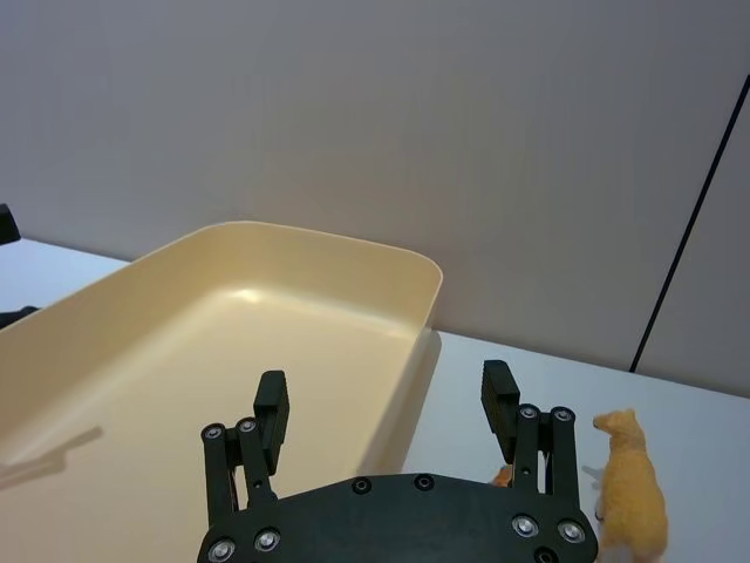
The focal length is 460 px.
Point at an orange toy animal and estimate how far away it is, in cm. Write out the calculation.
Position in the image: (631, 481)
Endpoints: (601, 487), (659, 485)
Apparent size = sqrt((659 - 601)^2 + (487 - 485)^2) = 58 px
Real size: about 3.1 cm
Depth = focal length * real size / apparent size = 460 * 3.1 / 58 = 24.6 cm
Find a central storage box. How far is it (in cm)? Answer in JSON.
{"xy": [329, 239], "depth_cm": 44.5}
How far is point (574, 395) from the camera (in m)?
0.39
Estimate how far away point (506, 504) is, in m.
0.11
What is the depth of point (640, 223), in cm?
37.4
